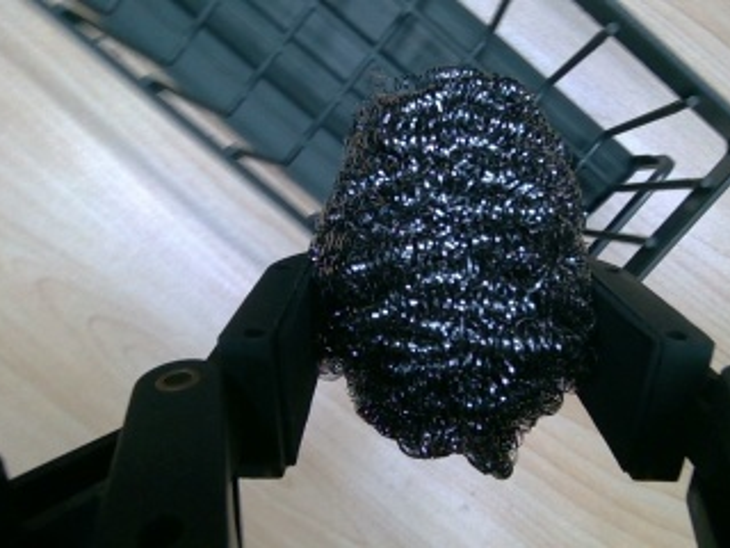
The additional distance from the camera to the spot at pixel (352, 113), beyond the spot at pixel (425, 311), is 0.126 meters.
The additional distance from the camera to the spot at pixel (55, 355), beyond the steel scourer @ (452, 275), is 0.178 meters.
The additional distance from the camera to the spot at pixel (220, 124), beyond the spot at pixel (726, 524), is 0.167 meters.
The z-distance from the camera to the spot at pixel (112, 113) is 0.232 meters.
